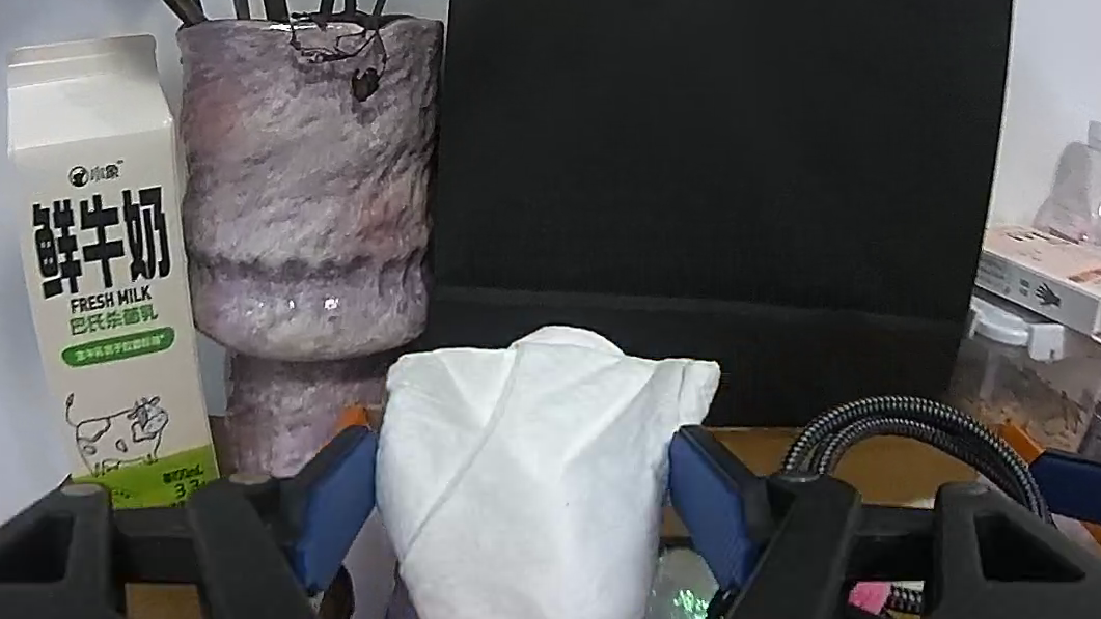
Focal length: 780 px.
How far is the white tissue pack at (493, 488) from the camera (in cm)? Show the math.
Actual size ≈ 5.3 cm
Opposite edges: (376, 473), (661, 511)
Size in the image = √((661 − 376)² + (511 − 473)²) = 288 px
Distance = focal length × actual size ÷ size in the image = 780 × 5.3 ÷ 288 = 14.4 cm
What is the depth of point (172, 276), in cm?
30.2
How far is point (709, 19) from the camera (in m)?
0.304
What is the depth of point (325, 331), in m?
0.322
